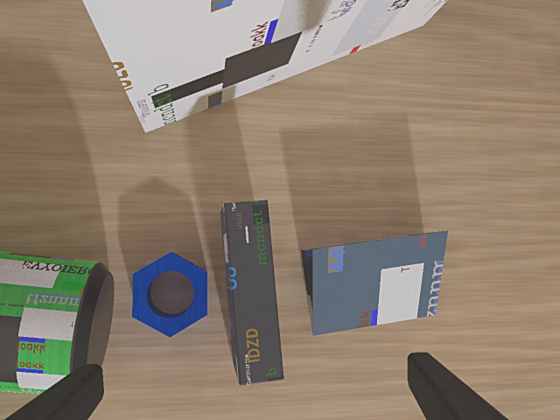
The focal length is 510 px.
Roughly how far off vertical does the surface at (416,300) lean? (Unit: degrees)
56
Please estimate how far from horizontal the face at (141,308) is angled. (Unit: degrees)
0
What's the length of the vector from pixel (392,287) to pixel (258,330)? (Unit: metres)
0.077
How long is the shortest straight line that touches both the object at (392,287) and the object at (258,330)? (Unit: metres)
0.020
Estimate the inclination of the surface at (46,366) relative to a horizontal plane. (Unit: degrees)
26
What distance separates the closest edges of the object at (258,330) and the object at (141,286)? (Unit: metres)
0.008
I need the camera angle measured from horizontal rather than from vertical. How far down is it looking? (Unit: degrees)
80
